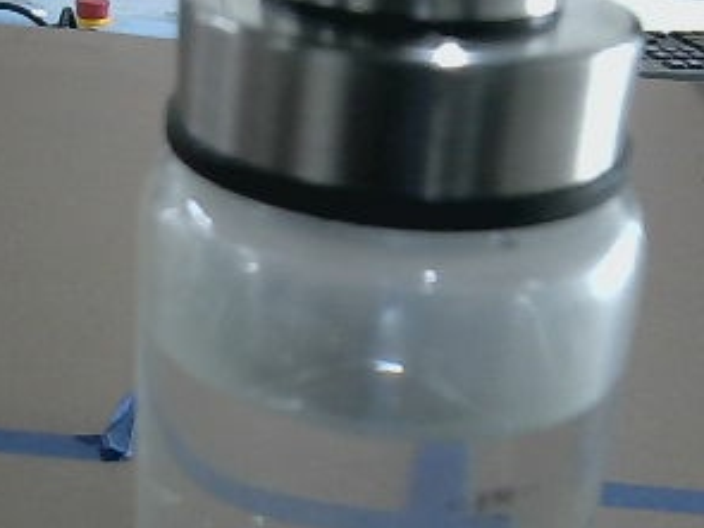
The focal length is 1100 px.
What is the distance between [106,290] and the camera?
0.388 metres

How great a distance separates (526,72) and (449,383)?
3.1 centimetres

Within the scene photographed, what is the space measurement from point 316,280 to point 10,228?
13.53 inches

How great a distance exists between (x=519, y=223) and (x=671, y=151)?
489mm

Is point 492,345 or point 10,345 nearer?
point 492,345

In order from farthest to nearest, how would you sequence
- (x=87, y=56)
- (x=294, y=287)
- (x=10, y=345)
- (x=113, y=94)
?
1. (x=87, y=56)
2. (x=113, y=94)
3. (x=10, y=345)
4. (x=294, y=287)

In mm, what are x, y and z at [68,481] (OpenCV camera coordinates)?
(-76, 58, 296)

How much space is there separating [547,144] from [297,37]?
0.084 ft

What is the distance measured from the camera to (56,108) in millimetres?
541

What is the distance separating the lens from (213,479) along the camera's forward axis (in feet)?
0.392

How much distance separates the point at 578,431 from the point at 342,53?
61 millimetres

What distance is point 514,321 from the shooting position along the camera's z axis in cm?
10.9

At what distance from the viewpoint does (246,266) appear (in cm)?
10.7

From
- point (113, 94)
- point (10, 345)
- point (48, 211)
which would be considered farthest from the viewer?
point (113, 94)

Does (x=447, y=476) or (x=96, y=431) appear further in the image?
(x=96, y=431)

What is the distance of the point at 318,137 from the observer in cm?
10.2

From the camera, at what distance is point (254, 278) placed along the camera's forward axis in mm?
107

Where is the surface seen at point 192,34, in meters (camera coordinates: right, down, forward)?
(-0.016, -0.023, 0.109)

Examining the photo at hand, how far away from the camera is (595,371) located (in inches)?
5.14

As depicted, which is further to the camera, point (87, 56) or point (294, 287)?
point (87, 56)

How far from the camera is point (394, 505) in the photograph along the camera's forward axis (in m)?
0.116

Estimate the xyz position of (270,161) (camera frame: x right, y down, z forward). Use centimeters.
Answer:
(-0.8, -1.0, 10.4)

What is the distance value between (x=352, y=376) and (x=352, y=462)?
0.40 inches
